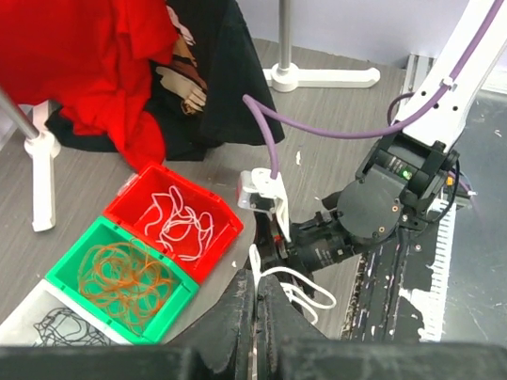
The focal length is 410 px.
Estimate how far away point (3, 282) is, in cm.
65.8
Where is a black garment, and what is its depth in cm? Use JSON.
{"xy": [216, 72], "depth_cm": 50.4}
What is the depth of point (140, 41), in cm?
63.5
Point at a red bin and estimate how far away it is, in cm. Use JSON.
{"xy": [158, 202], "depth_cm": 69.4}
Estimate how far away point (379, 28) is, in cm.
81.5
